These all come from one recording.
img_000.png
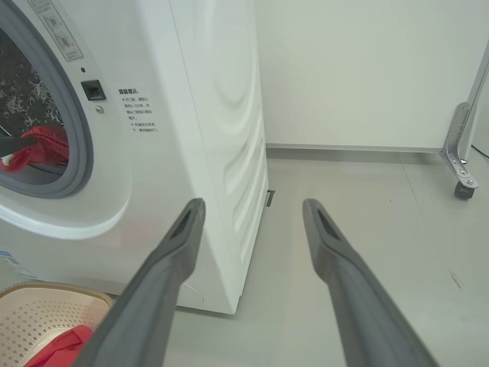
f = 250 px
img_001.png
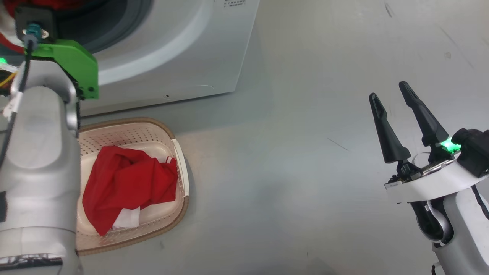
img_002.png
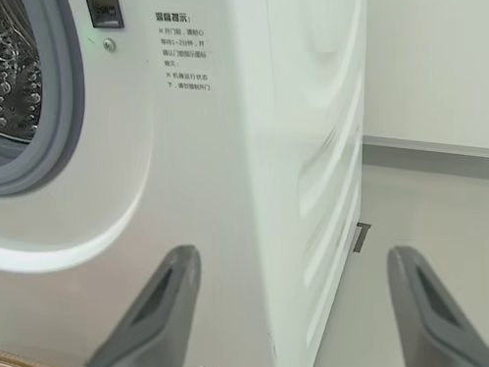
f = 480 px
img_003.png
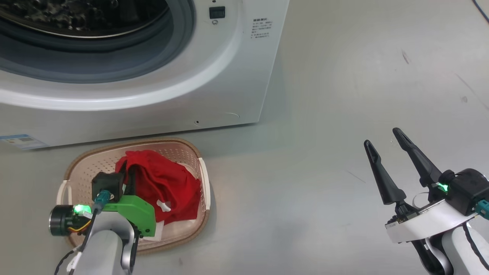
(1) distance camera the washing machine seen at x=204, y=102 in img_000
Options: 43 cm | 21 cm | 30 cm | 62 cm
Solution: 30 cm
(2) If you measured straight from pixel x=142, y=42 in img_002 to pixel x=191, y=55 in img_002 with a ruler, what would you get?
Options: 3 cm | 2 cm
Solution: 3 cm
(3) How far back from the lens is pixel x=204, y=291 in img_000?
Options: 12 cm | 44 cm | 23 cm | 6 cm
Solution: 44 cm
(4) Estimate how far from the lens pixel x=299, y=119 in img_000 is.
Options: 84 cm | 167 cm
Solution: 84 cm
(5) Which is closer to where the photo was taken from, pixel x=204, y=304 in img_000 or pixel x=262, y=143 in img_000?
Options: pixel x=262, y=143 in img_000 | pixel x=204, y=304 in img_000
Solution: pixel x=204, y=304 in img_000
